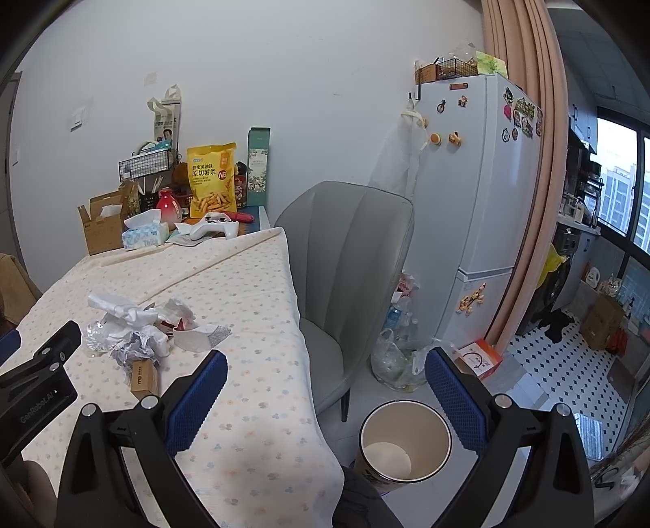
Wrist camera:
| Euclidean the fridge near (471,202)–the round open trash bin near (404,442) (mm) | 907 |
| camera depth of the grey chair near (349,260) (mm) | 707 |
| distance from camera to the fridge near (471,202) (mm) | 833 |
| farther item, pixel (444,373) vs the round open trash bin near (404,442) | round open trash bin near (404,442) |
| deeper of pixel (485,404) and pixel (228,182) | pixel (228,182) |
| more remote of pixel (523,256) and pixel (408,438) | pixel (523,256) |
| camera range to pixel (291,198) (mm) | 1136 |
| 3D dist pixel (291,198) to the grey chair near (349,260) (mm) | 587 |
